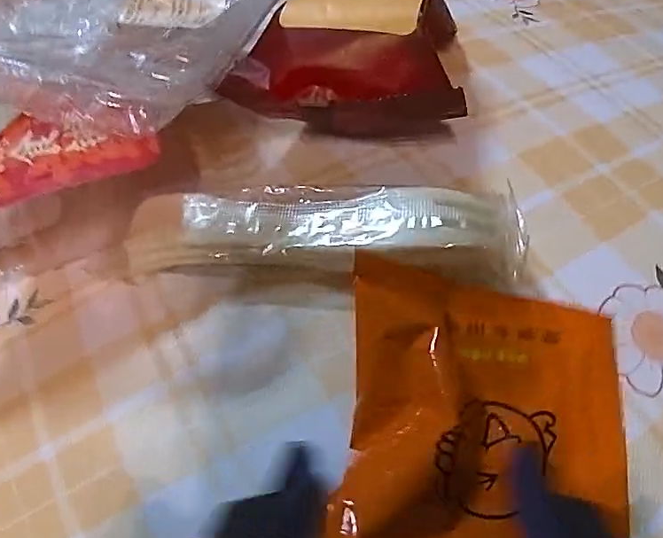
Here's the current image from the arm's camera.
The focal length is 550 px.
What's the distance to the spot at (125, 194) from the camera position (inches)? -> ~7.5 inches
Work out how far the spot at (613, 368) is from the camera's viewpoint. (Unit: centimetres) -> ~13.5 centimetres
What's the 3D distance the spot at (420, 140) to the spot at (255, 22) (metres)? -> ~0.074 metres
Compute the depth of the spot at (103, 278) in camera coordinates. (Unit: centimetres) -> ~16.8 centimetres
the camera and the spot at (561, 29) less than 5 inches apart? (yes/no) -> No
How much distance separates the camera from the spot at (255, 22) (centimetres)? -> ~17.2 centimetres
